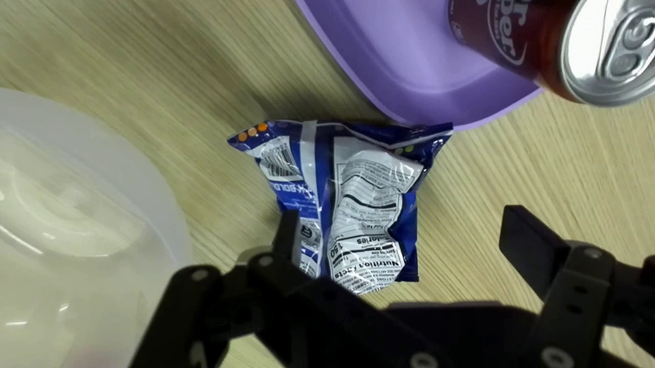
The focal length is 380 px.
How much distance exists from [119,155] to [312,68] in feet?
0.467

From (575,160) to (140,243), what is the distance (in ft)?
1.094

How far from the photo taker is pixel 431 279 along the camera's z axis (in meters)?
0.332

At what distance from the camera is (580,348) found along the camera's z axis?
73mm

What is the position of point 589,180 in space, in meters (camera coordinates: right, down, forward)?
(0.201, -0.003, 0.292)

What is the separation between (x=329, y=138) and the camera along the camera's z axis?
20.3 centimetres

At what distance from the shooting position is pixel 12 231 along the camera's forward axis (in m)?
0.266

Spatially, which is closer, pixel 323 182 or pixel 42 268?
pixel 323 182

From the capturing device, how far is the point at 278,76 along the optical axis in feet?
0.771

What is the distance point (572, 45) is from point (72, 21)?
0.248m

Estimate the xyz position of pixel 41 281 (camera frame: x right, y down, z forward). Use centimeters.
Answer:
(-21.1, 7.1, 27.5)

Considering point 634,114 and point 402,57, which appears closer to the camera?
point 402,57

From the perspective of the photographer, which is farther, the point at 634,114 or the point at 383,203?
the point at 634,114

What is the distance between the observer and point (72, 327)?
267mm

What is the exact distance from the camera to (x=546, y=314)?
85 millimetres

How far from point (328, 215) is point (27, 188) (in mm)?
209

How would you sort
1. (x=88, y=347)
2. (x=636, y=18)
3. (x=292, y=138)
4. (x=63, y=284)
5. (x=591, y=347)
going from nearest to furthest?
(x=591, y=347) → (x=636, y=18) → (x=292, y=138) → (x=88, y=347) → (x=63, y=284)

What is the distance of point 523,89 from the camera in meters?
0.233

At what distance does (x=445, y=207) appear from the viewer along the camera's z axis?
295 mm

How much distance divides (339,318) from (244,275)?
0.138 feet

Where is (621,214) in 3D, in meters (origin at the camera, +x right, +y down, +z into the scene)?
(0.241, 0.025, 0.311)

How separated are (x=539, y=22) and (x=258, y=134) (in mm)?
143

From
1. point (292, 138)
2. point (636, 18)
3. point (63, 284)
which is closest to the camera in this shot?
point (636, 18)
